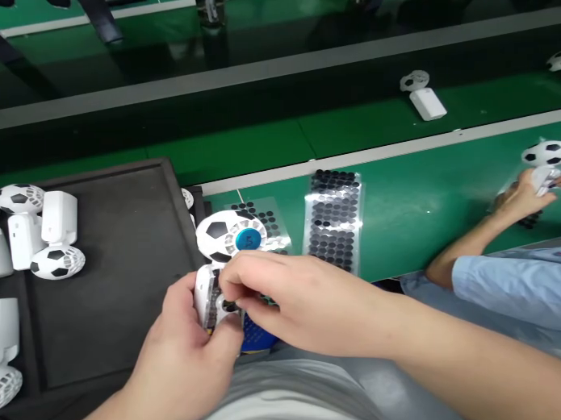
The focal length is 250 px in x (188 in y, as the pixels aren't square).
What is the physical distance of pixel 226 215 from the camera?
0.213 metres

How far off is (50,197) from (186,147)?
1.152ft

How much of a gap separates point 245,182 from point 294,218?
0.530ft

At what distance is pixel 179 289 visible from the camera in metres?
0.201

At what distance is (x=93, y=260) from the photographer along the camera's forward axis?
349 millimetres

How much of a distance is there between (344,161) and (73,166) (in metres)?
0.695

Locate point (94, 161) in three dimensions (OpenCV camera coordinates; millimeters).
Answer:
(-478, -167, 579)

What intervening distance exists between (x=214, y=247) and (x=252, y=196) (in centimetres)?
40.7

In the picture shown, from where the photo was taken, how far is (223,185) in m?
0.599

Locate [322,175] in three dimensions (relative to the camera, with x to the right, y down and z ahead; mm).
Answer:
(96, -110, 644)

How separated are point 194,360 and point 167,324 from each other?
3.8cm

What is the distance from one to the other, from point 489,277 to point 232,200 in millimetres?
505

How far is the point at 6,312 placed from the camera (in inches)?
11.27

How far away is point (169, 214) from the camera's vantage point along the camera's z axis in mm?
389

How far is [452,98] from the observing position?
781 millimetres

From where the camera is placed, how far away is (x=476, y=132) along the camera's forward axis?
0.769m

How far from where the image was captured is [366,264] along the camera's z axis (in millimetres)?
584

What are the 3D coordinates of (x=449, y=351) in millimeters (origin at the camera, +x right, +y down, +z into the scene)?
(102, 115, 169)
